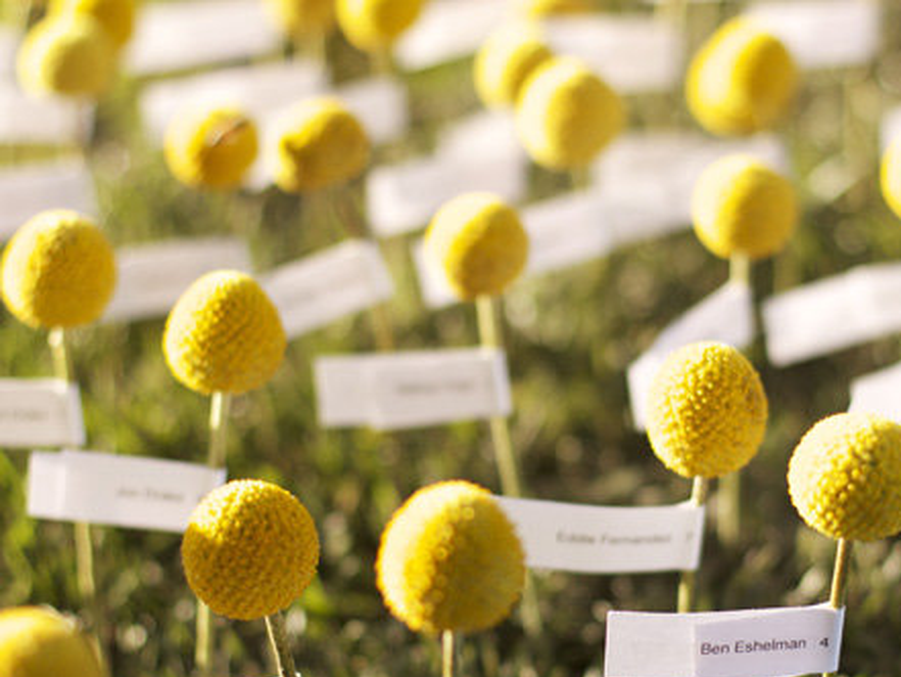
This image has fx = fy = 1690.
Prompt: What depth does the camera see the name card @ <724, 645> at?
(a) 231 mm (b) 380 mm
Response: b

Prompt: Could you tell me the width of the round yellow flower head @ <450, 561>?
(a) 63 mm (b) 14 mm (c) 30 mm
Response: c

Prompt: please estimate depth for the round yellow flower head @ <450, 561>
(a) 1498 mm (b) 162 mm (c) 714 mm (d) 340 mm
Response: d

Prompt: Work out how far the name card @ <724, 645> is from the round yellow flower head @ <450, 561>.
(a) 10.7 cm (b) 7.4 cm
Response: b

